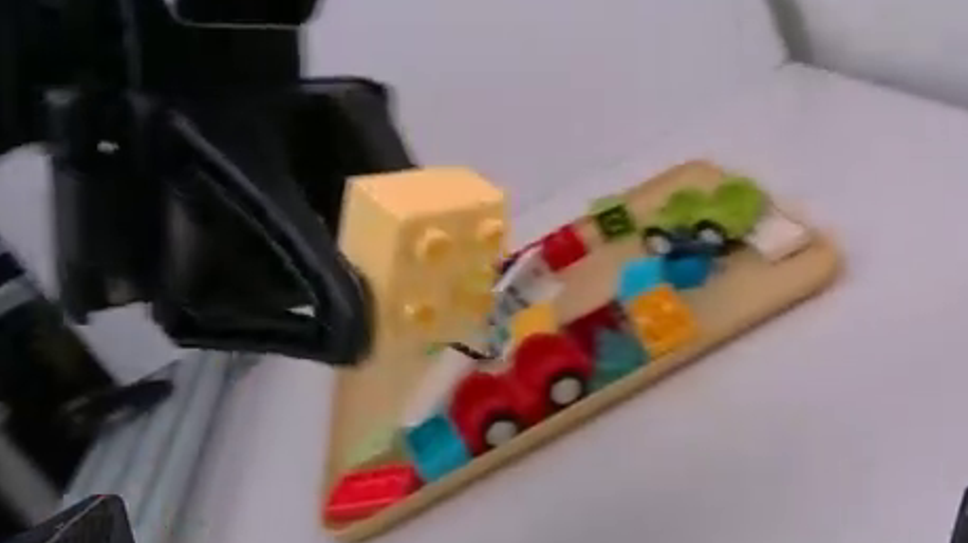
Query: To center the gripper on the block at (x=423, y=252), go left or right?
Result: left
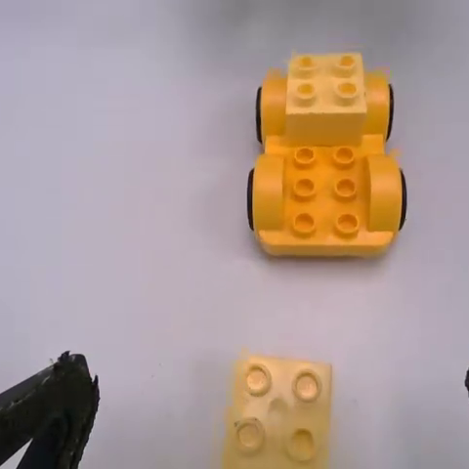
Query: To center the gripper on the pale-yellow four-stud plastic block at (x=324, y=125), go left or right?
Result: right
